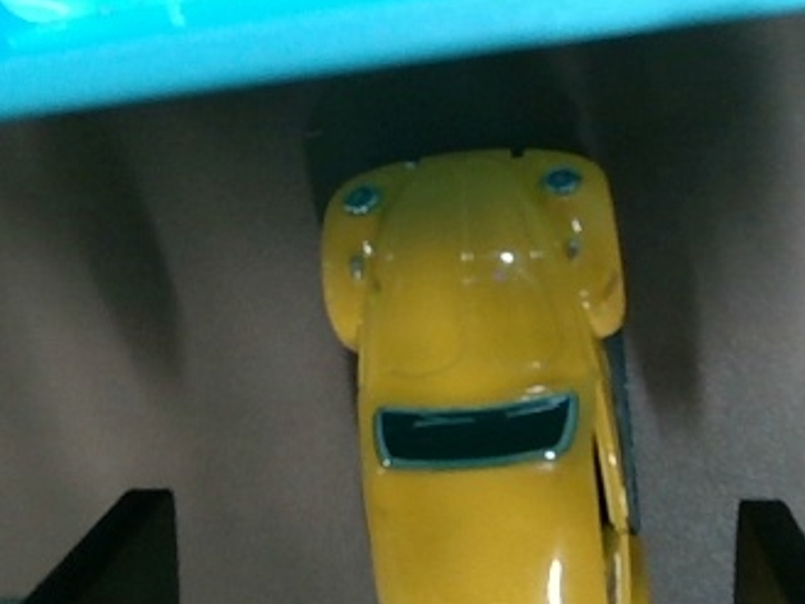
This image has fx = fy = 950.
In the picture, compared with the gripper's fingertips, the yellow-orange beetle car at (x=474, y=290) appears higher.
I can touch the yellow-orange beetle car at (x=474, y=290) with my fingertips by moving 0.4 cm to the right, 4.9 cm up and 1.7 cm back.
